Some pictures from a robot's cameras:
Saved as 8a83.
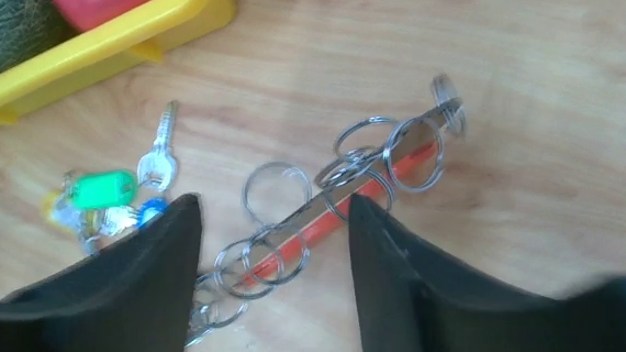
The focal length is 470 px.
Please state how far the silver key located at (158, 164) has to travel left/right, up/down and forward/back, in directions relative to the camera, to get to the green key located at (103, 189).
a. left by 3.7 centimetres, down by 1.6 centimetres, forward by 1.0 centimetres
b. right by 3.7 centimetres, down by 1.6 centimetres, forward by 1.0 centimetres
a.
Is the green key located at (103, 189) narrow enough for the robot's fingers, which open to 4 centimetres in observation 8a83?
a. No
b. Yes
b.
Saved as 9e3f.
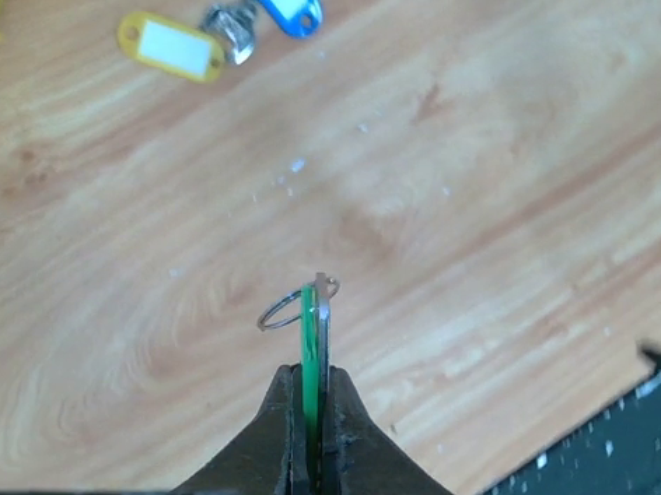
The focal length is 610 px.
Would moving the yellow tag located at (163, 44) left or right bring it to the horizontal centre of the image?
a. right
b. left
a.
